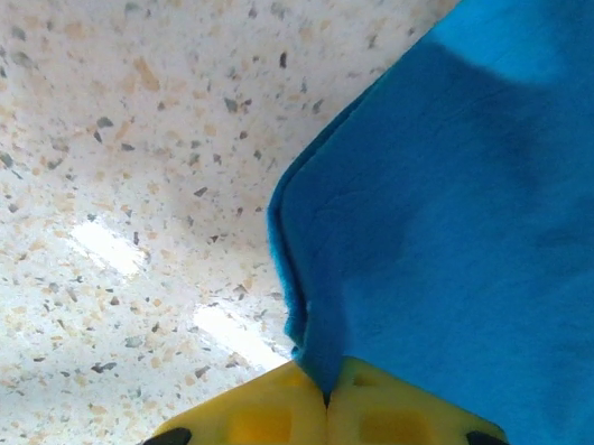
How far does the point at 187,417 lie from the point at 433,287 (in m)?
0.073

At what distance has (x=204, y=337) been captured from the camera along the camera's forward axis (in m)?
0.120

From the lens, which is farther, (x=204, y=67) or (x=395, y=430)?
(x=204, y=67)

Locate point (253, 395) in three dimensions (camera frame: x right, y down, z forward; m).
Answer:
(-0.007, 0.029, 0.074)

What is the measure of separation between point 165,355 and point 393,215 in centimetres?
7.2

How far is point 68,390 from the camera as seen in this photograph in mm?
122

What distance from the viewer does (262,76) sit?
0.332ft

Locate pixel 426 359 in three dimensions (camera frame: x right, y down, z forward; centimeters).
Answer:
(3.7, 3.9, 12.1)

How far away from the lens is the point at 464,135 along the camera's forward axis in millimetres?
104

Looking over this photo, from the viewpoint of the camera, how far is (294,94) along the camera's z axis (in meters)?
0.103

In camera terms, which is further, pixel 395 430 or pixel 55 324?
pixel 55 324

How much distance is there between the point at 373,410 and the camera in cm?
6.9

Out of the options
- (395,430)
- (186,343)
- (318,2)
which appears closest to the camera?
(395,430)

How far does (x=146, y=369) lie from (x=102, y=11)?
9.0cm

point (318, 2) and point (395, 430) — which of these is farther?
point (318, 2)

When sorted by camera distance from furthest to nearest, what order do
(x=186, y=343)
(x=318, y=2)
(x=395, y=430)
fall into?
1. (x=186, y=343)
2. (x=318, y=2)
3. (x=395, y=430)

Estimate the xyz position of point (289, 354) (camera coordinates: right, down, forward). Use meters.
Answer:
(-0.002, 0.037, 0.123)

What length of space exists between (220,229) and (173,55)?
0.137 feet

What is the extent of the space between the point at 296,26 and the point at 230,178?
0.038 m

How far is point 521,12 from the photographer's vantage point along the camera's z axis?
0.095m

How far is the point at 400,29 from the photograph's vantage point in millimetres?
100

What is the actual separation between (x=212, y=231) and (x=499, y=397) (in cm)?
9.6

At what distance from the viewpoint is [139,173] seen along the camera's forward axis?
0.106 m
